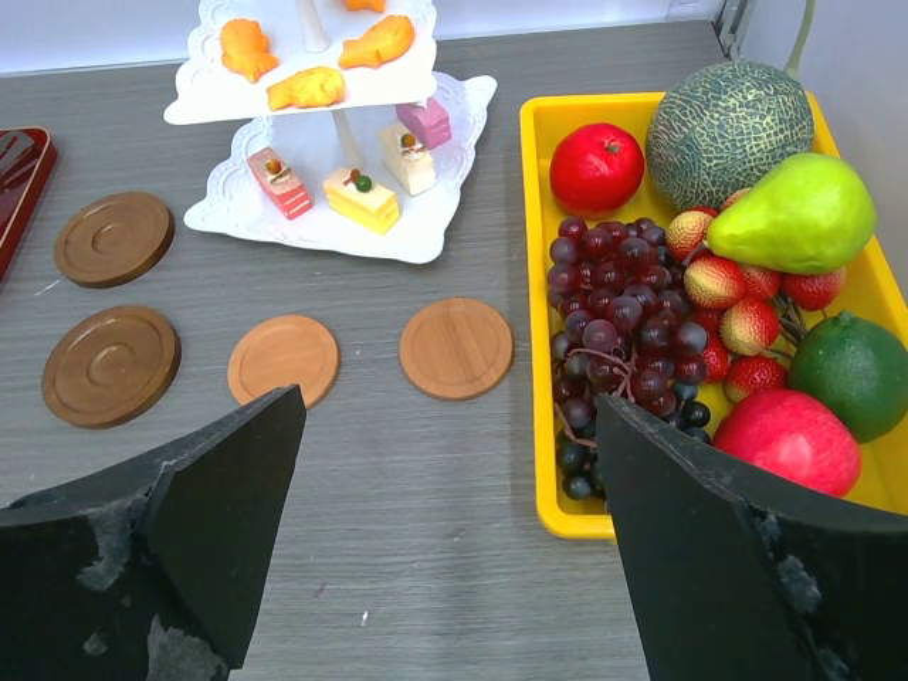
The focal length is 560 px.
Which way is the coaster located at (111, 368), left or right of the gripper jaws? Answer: Left for the coaster located at (111, 368).
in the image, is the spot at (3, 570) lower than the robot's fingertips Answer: Yes.
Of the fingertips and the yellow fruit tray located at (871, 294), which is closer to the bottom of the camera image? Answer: The fingertips are closer to the bottom edge than the yellow fruit tray located at (871, 294).
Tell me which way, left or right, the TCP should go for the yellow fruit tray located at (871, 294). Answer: For the yellow fruit tray, it's right.
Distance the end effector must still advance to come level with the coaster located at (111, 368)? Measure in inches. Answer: Still 7.4 inches.
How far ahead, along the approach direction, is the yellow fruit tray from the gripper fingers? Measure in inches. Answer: I'd say 7.2 inches.
